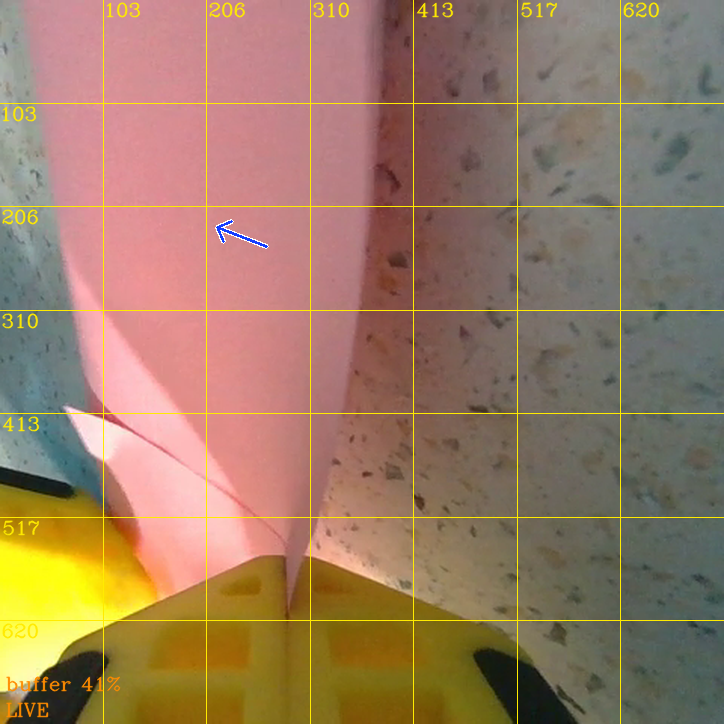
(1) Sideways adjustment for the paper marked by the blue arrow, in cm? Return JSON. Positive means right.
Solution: {"right_cm": -1.2}
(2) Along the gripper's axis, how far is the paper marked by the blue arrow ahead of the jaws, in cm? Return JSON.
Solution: {"answer_cm": 2.8}
